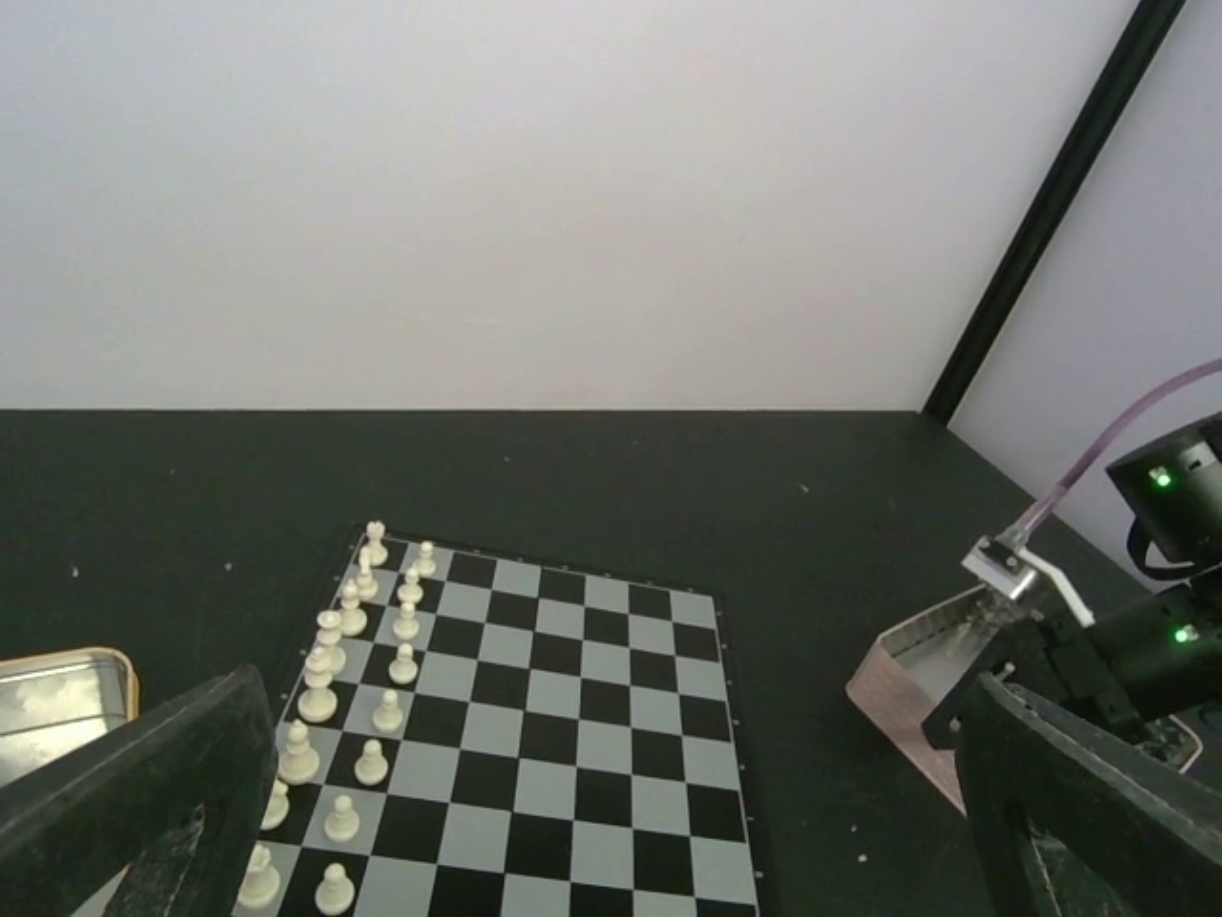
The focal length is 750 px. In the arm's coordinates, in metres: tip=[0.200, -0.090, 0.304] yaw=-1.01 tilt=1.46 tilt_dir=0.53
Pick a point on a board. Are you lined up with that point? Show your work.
Board: at (569, 765)
Going straight down, the gripper lands: below the picture
Error right in the picture ≈ 0.040 m
Error up in the picture ≈ 0.198 m
Picture right, in the arm's axes = (cos(yaw), sin(yaw)) = (cos(-1.01), sin(-1.01)) = (0.532, -0.847)
Picture up, in the arm's axes = (-sin(yaw), cos(yaw)) = (0.847, 0.532)
Move = error right * picture right + error up * picture up = 0.040 * (0.532, -0.847) + 0.198 * (0.847, 0.532) = (0.189, 0.071) m
Goal = tip + move = (0.200, -0.090) + (0.189, 0.071) = (0.389, -0.019) m
Length of the move = sqrt(0.189^2 + 0.071^2) = 0.202 m
Lined up (within 0.02 m)? 0.202 >= 0.02, so no
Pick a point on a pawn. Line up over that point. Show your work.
Pawn: at (371, 768)
Going straight down, the gripper lands: below the picture
Error right in the picture ≈ -0.062 m
Error up in the picture ≈ 0.171 m
Picture right, in the arm's axes = (cos(yaw), sin(yaw)) = (cos(-1.01), sin(-1.01)) = (0.532, -0.847)
Picture up, in the arm's axes = (-sin(yaw), cos(yaw)) = (0.847, 0.532)
Move = error right * picture right + error up * picture up = -0.062 * (0.532, -0.847) + 0.171 * (0.847, 0.532) = (0.112, 0.143) m
Goal = tip + move = (0.200, -0.090) + (0.112, 0.143) = (0.312, 0.053) m
Length of the move = sqrt(0.112^2 + 0.143^2) = 0.182 m
Lined up already (within 0.02 m)? 0.182 >= 0.02, so no
